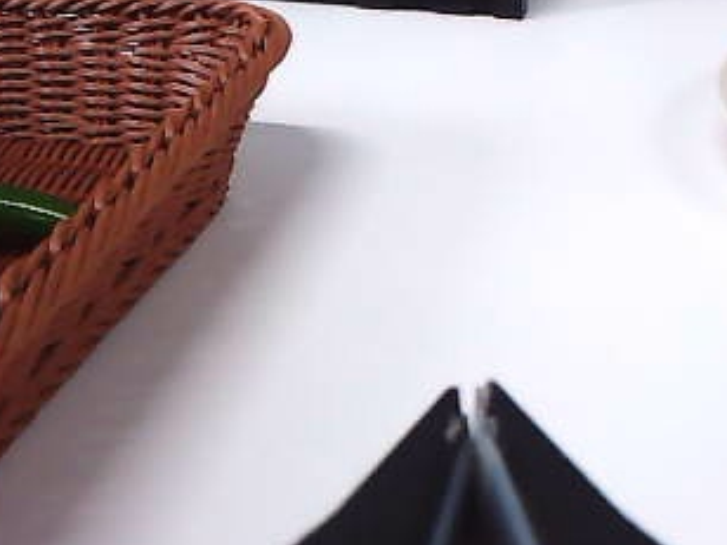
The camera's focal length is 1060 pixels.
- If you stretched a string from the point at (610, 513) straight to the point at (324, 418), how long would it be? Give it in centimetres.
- 21.8 centimetres.
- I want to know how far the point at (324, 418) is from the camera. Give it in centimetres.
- 31.0 centimetres.
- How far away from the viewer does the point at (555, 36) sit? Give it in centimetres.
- 54.1 centimetres.
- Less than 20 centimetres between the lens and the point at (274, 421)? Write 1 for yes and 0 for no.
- 0
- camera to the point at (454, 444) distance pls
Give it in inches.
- 4.3 inches.
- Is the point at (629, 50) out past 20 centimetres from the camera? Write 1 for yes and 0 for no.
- 1
